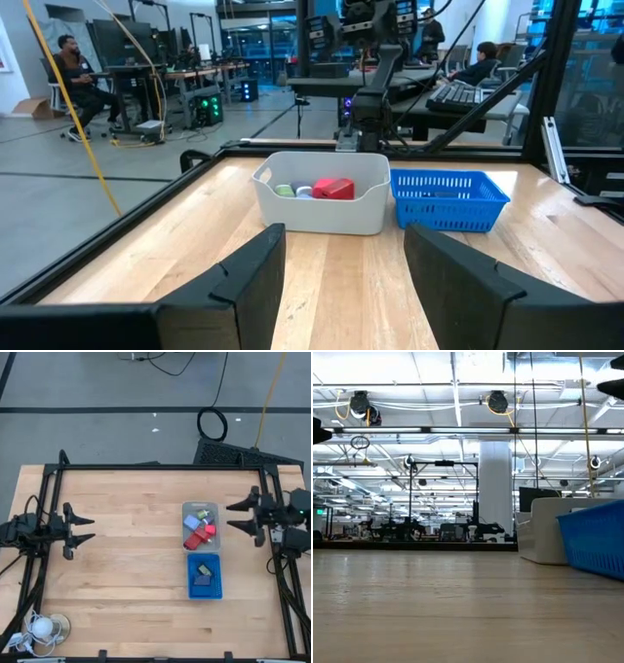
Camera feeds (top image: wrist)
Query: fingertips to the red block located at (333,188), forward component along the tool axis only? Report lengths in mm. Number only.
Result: 364
